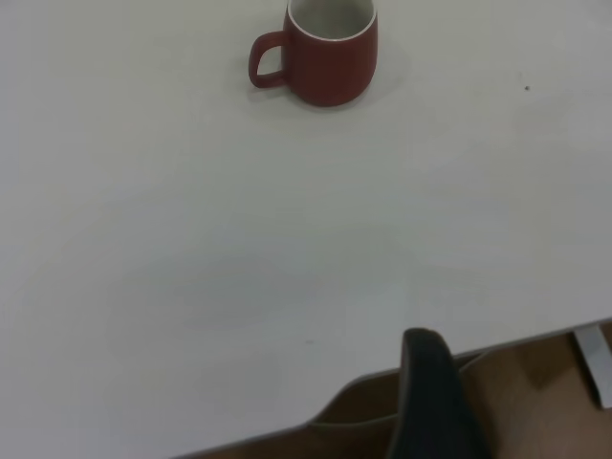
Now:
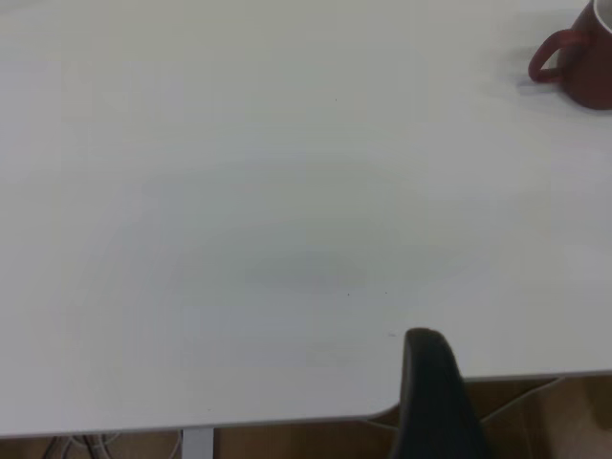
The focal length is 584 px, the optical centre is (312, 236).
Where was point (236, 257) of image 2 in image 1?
[126, 282]
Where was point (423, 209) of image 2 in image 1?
[311, 206]
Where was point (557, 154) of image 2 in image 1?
[432, 134]
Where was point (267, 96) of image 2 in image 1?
[138, 111]
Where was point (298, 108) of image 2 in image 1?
[173, 120]
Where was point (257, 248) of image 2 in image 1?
[147, 269]
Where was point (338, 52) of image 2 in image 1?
[206, 58]
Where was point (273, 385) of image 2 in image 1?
[181, 408]
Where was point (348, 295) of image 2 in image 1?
[247, 302]
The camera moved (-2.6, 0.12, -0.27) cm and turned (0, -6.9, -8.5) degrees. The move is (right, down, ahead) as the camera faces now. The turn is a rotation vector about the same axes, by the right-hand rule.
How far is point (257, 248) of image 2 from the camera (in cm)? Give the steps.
Match in image 1: (147, 269)
Lens distortion: small
Without the rotation = (147, 269) rotated by (0, 6.9, 8.5) degrees = (218, 249)
Parallax in x = 218 − 257 = -39 px
Pixels from centre = 218 − 312 = -94 px
Depth = (focal length × move right − pixels from centre × move ahead) ÷ parallax = (584 × (-2.6) − (-94) × (-0.27)) ÷ (-39) = (-1518.4 − 25.38) ÷ (-39) = -1543.78 ÷ (-39) = 39.6 cm
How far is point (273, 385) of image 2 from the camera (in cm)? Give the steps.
Match in image 1: (181, 408)
Lens distortion: small
Without the rotation = (181, 408) rotated by (0, 6.9, 8.5) degrees = (230, 389)
Parallax in x = 230 − 273 = -43 px
Pixels from centre = 230 − 312 = -82 px
Depth = (focal length × move right − pixels from centre × move ahead) ÷ parallax = (584 × (-2.6) − (-82) × (-0.27)) ÷ (-43) = (-1518.4 − 22.14) ÷ (-43) = -1540.54 ÷ (-43) = 35.8 cm
